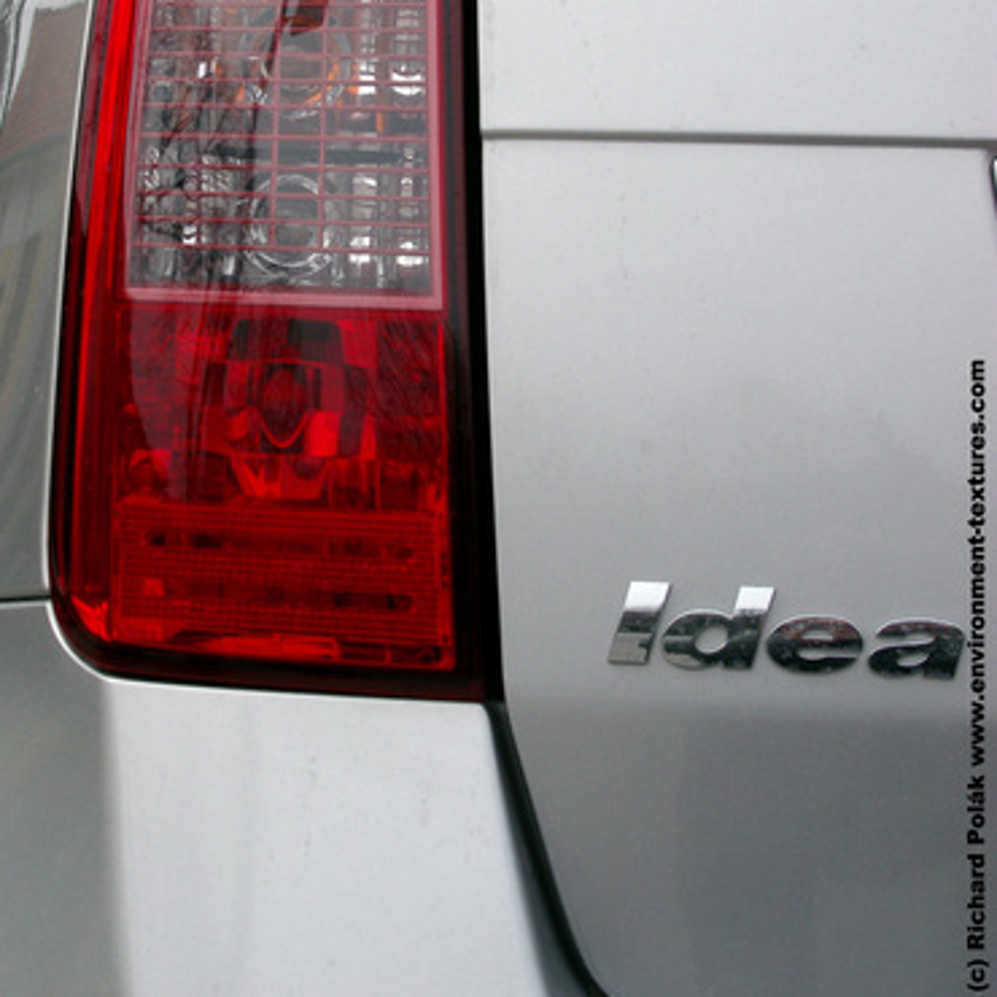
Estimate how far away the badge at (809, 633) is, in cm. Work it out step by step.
Opposite edges: (617, 622), (966, 640)
Actual size: about 14.5 cm
Size in the image = sqrt((966 - 617)^2 + (640 - 622)^2) = 349 px
Focal length: about 3160 px
Distance = focal length * actual size / size in the image = 3160 * 14.5 / 349 = 131.3 cm
